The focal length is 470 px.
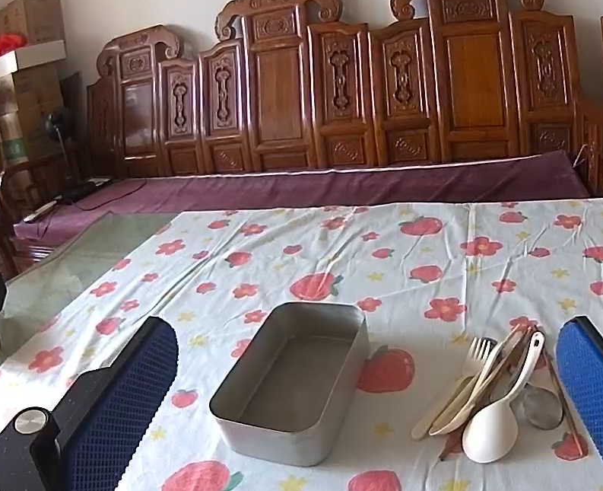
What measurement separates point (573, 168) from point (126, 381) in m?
1.411

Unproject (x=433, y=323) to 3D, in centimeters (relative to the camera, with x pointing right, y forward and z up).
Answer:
(16.9, 58.8, -10.3)

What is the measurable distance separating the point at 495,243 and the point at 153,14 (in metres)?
1.766

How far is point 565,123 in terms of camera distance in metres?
1.287

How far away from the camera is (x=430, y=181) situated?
4.340 ft

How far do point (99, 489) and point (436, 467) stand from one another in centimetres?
38.5

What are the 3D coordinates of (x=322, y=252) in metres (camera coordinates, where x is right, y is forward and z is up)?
(0.037, 0.831, -0.012)

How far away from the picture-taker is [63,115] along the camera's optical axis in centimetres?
182.9

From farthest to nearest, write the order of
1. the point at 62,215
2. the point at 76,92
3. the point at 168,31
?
the point at 76,92
the point at 168,31
the point at 62,215

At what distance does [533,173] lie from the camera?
48.12 inches

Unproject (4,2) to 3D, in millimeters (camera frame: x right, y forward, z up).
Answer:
(-1740, 1995, 1271)

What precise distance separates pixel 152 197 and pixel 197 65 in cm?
56.6

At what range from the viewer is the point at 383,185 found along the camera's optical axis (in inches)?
53.82

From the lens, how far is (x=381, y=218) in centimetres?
90.8

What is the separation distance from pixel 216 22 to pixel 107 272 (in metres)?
1.219

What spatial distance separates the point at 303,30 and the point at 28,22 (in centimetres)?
142.0

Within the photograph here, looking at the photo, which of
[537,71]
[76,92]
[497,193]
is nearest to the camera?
[497,193]

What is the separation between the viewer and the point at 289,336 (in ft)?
2.010

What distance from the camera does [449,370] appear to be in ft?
1.654

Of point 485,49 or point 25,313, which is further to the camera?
point 485,49

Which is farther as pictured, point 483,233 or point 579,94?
point 579,94

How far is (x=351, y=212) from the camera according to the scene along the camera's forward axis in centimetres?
96.2

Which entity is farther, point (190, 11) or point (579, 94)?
point (190, 11)
